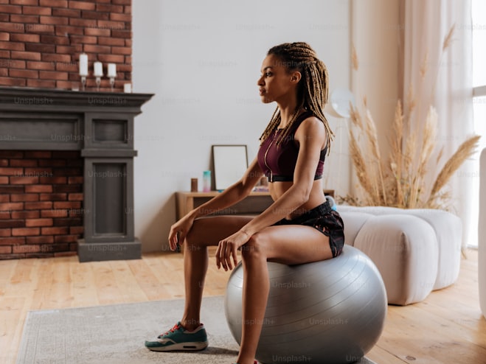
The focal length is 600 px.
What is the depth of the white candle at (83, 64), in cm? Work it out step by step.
Edges: (83, 53), (83, 76)
Physical size ~ 16.9 cm
Apparent size = 76 - 53 = 23 px
Depth = focal length * physical size / apparent size = 600 * 16.9 / 23 = 440.9 cm
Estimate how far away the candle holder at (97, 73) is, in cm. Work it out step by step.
Edges: (96, 60), (98, 89)
Physical size ~ 21.0 cm
Apparent size = sqrt((98 - 96)**2 + (89 - 60)**2) = 29 px
Depth = focal length * physical size / apparent size = 600 * 21.0 / 29 = 434.5 cm
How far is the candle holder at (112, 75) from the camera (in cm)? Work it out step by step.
Edges: (111, 62), (111, 90)
Physical size ~ 20.4 cm
Apparent size = 90 - 62 = 28 px
Depth = focal length * physical size / apparent size = 600 * 20.4 / 28 = 437.1 cm
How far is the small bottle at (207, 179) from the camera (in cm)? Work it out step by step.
Edges: (206, 169), (206, 192)
Physical size ~ 18.1 cm
Apparent size = 192 - 169 = 23 px
Depth = focal length * physical size / apparent size = 600 * 18.1 / 23 = 472.2 cm
